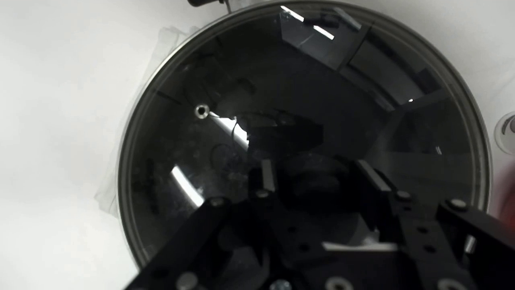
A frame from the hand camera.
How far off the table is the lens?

30.1 cm

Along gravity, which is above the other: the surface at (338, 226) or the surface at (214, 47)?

the surface at (338, 226)

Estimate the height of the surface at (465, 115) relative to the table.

10.3 cm

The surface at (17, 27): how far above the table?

0.0 cm

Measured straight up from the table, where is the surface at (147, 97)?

10.4 cm

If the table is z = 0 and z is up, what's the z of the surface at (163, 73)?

10.6 cm

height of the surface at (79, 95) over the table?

0.0 cm

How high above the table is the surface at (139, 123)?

10.3 cm

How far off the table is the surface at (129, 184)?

10.3 cm

